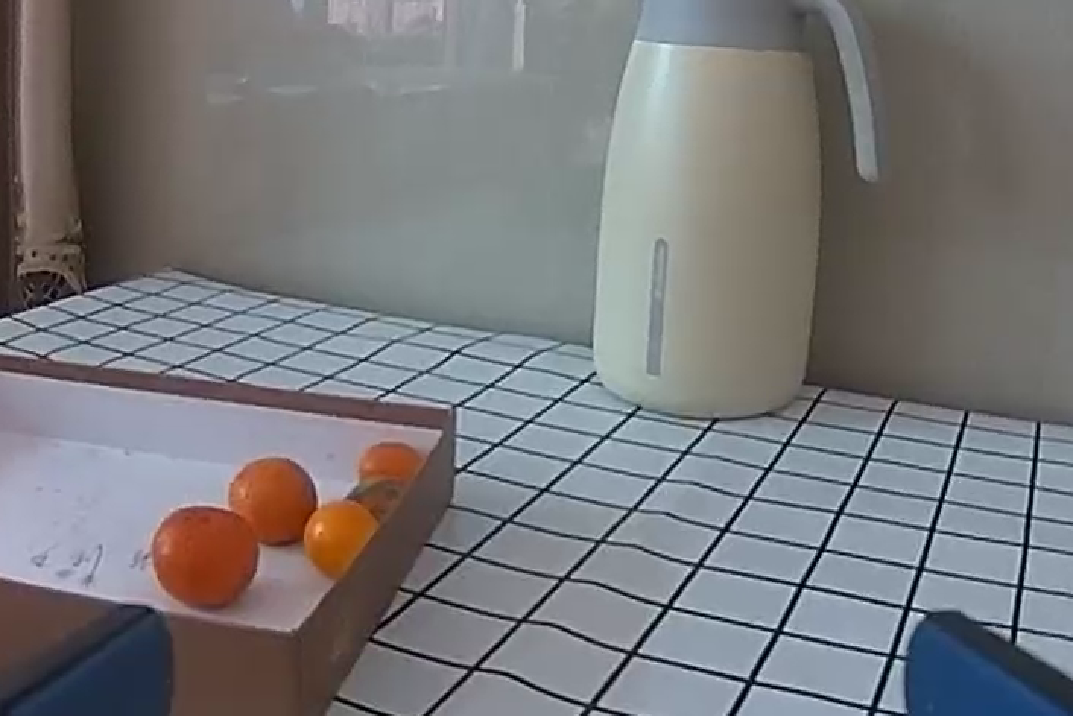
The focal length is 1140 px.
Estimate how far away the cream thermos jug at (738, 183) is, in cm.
66.3
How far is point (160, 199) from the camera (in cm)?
95.4
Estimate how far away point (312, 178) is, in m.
0.878
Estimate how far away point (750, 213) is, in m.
0.629
